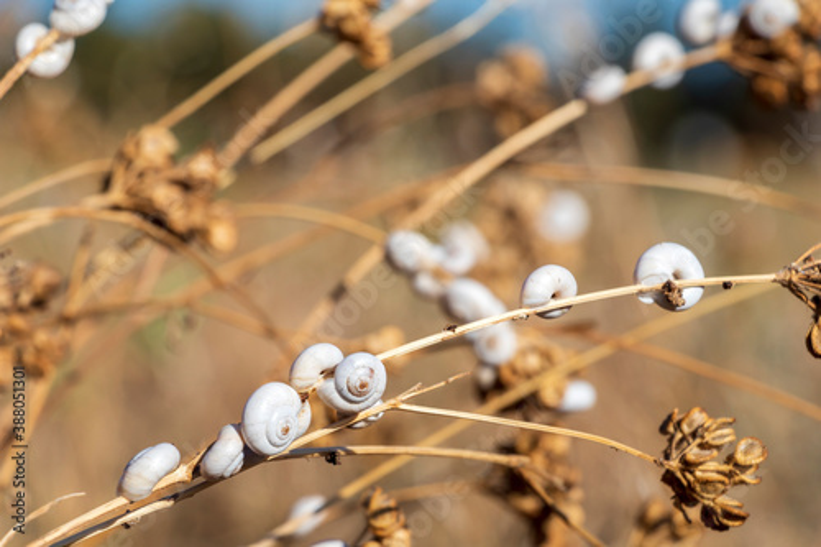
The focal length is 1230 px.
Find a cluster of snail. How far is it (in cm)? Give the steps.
Pixel: (271, 416)
Endpoints: (117, 491), (380, 363)
Apparent span = √((380 − 117)² + (491 − 363)²) = 292 px
Real span ≈ 4.2 cm
Depth = focal length × real span / apparent span = 1230 × 4.2 / 292 = 17.7 cm
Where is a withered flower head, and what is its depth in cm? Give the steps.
Pixel: (706, 467)
Endpoints: (677, 409), (734, 526)
Apparent span = √((734 − 677)² + (526 − 409)²) = 130 px
Real span ≈ 2.1 cm
Depth = focal length × real span / apparent span = 1230 × 2.1 / 130 = 19.9 cm
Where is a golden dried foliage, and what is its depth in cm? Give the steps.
Pixel: (171, 188)
Endpoints: (119, 150), (237, 237)
Apparent span = √((237 − 119)² + (237 − 150)²) = 147 px
Real span ≈ 3.1 cm
Depth = focal length × real span / apparent span = 1230 × 3.1 / 147 = 25.9 cm
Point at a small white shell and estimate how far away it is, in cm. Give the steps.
Pixel: (271, 419)
Endpoints: (260, 454), (283, 383)
Apparent span = √((283 − 260)² + (454 − 383)²) = 75 px
Real span ≈ 1.0 cm
Depth = focal length × real span / apparent span = 1230 × 1.0 / 75 = 16.4 cm
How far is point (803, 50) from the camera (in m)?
0.319
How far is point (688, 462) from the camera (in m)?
0.198
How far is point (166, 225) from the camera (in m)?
0.258
